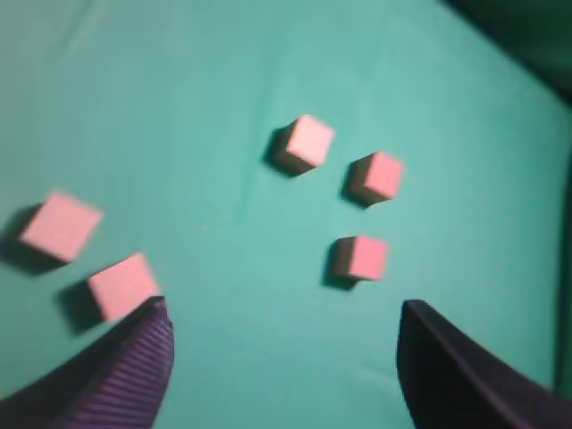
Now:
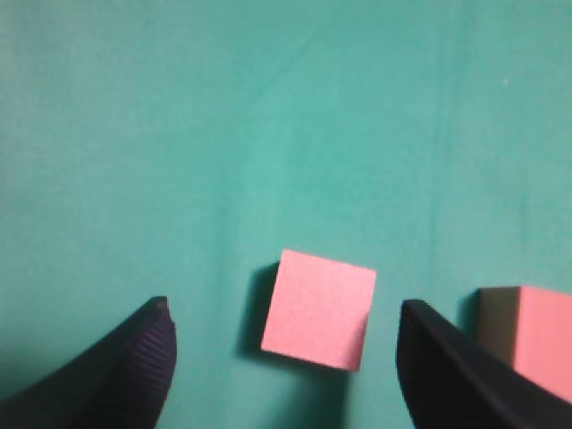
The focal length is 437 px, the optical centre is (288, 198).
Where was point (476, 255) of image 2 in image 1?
[384, 128]
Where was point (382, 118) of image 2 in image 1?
[358, 57]
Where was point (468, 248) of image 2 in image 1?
[381, 124]
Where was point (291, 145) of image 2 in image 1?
[319, 55]
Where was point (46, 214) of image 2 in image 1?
[204, 48]
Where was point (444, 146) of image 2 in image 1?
[380, 79]
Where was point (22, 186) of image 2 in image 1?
[192, 30]
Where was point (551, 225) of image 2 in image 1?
[412, 125]
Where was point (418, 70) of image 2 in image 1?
[375, 41]
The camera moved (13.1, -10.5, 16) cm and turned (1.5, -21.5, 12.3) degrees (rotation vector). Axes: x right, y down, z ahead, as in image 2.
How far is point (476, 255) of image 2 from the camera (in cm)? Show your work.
Match in image 1: (384, 128)
Lens distortion: small
Corrected for the turn = (384, 128) rotated by (-1.5, 21.5, -12.3) degrees = (559, 88)
Shift in y = 88 - 255 = -167 px
Pixels from centre = 88 - 198 = -110 px
Depth = (focal length · move down - pixels from centre · move ahead) / shift = (437 · (-10.5) - (-110) · 16) / (-167) = (-4588.5 - (-1760)) / (-167) = -2828.5 / (-167) = 16.9 cm
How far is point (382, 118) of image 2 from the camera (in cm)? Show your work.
Match in image 1: (358, 57)
Lens distortion: small
Corrected for the turn = (358, 57) rotated by (-1.5, 21.5, -12.3) degrees = (506, 20)
Shift in x = 506 - 382 = 124 px
Pixels from centre = 506 - 288 = 218 px
Depth = (focal length · move right - pixels from centre · move ahead) / shift = (437 · 13.1 - 218 · 16) / 124 = (5724.7 - 3488) / 124 = 2236.7 / 124 = 18.0 cm
